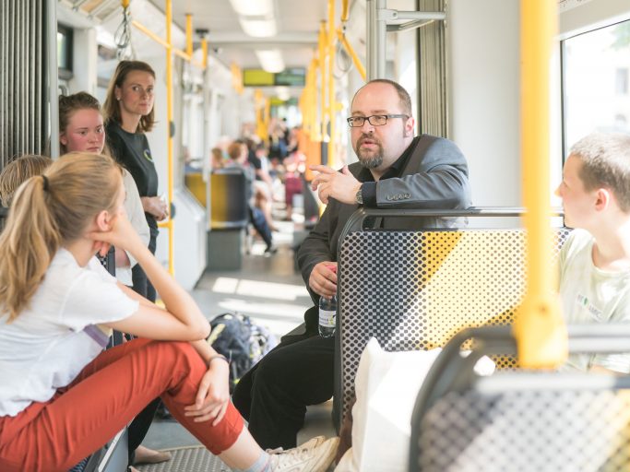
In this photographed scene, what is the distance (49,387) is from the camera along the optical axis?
2193mm

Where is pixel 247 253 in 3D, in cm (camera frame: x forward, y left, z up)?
(1226, 101, -26)

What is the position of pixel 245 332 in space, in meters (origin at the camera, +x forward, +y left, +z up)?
(4.66, 0.39, -0.55)

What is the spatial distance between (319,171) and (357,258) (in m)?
0.44

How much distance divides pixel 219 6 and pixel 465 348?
6.93 m

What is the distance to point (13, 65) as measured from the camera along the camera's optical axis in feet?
11.9

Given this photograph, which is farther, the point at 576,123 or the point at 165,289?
the point at 576,123

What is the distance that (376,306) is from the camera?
8.05ft

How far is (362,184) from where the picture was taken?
8.49 feet

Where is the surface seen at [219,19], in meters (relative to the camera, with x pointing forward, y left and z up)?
(9.71, 1.12, 2.56)

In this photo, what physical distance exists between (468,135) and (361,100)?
1137mm

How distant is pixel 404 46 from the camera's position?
25.9 ft

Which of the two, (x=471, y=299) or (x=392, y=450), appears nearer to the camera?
(x=392, y=450)

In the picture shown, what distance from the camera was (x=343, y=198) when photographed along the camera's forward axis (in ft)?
8.75

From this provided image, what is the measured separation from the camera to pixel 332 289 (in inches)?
112

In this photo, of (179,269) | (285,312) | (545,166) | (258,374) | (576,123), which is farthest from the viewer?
(179,269)

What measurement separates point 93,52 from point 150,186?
2.71 meters

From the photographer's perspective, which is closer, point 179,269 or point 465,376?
point 465,376

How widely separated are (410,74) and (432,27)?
122 inches

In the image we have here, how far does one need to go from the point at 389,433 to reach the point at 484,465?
0.82 meters

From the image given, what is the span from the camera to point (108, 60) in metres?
7.47

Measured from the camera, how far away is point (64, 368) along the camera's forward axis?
2.22 metres

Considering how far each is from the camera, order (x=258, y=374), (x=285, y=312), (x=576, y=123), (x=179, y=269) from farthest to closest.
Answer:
(x=179, y=269) > (x=285, y=312) > (x=576, y=123) > (x=258, y=374)
